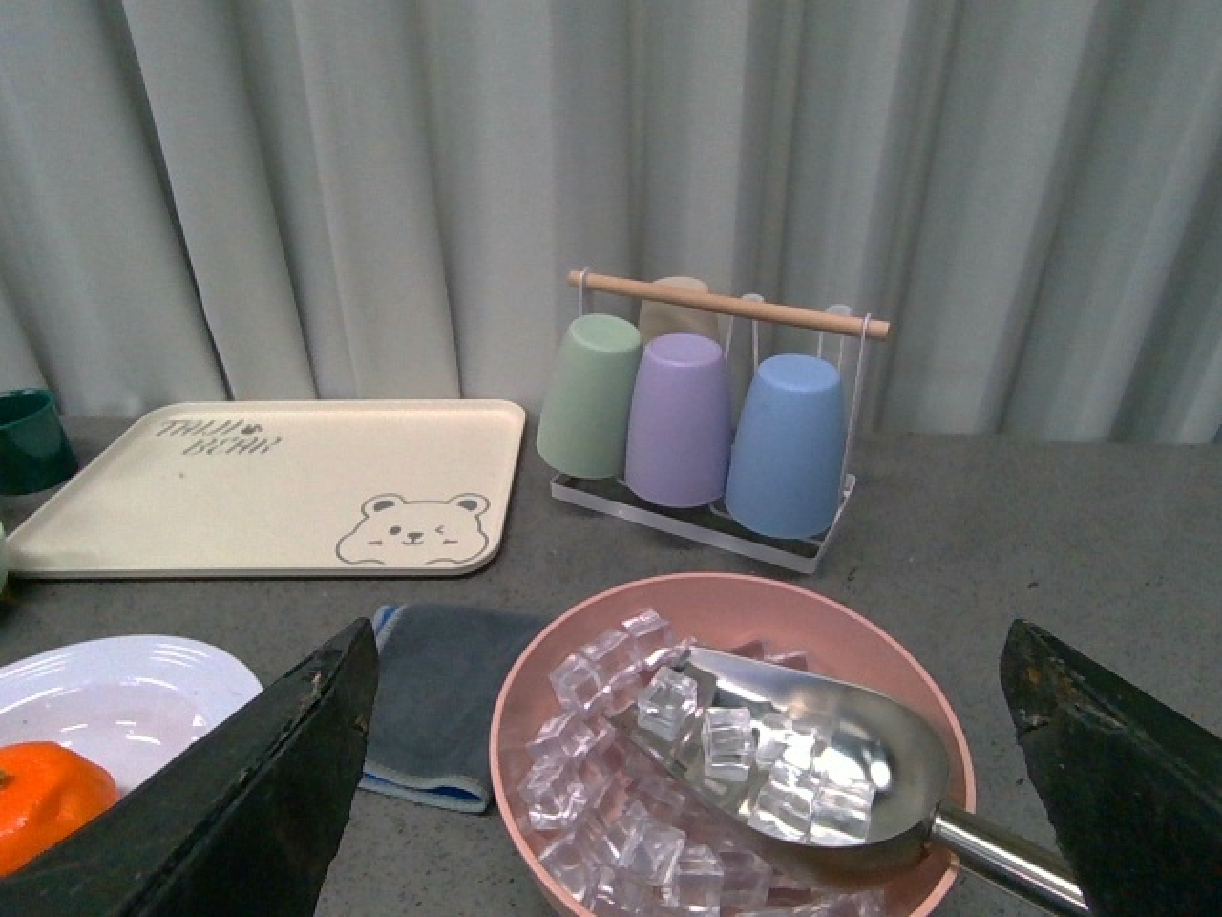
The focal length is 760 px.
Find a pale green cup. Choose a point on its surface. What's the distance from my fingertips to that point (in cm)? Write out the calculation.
Where the fingertips would meet: at (671, 638), depth: about 10.0 cm
Pale green cup: at (587, 402), depth: about 55.1 cm
Forward = object depth - fingertip depth = 55.1 - 10.0 = 45.1 cm
Right of the fingertips: about -2.6 cm
Down from the fingertips: about -7.0 cm
Straight-line distance = sqrt(forward^2 + right^2 + down^2) = sqrt(45.1^2 + (-2.6)^2 + (-7.0)^2) = 45.7 cm
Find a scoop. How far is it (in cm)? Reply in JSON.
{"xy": [881, 744], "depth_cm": 31.3}
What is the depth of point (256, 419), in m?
0.773
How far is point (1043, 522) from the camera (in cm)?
62.2
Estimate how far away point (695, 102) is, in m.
0.629
